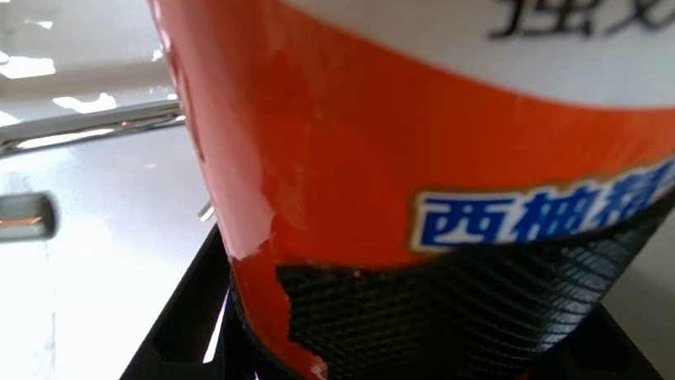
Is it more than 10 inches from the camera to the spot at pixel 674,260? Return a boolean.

True

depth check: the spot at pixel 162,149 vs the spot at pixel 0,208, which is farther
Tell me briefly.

Farther: the spot at pixel 162,149

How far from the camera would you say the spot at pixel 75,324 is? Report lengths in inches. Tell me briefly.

Looks like 22.3 inches.

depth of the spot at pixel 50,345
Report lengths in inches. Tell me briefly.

Somewhere near 22.1 inches.

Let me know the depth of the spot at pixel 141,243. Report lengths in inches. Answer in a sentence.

That's 22.2 inches.

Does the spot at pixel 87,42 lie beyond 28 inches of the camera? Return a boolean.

False

